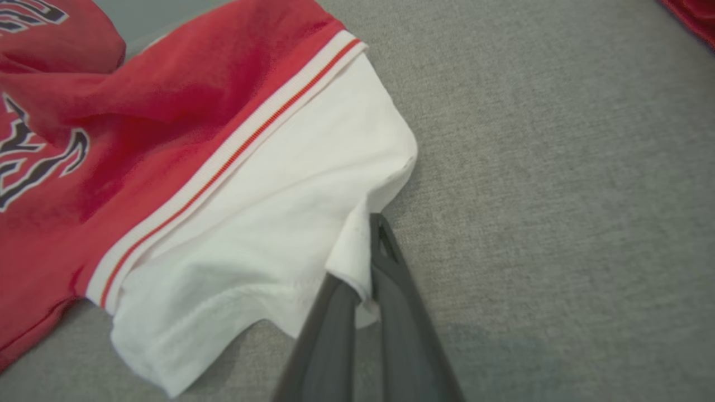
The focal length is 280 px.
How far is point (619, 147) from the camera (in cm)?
9.5
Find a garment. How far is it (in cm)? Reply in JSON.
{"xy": [214, 165], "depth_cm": 12.6}
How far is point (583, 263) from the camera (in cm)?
8.4
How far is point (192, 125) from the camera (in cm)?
13.1
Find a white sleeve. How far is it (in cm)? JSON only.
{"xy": [229, 274], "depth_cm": 8.8}
